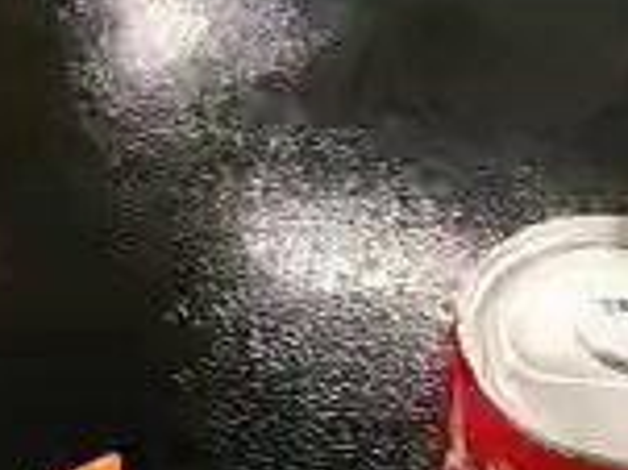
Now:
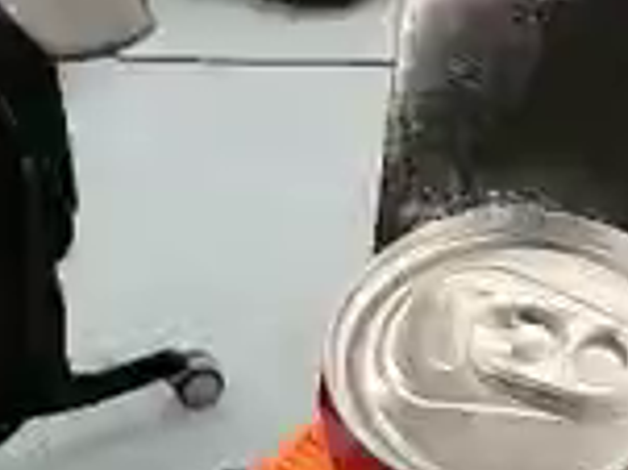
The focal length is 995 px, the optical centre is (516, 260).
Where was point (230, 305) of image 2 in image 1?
out of view
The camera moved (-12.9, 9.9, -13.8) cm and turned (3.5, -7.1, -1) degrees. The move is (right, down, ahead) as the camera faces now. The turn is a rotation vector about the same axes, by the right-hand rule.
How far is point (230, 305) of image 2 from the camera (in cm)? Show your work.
In image 1: out of view, so can't triangulate
Estimated depth ~ 151.6 cm
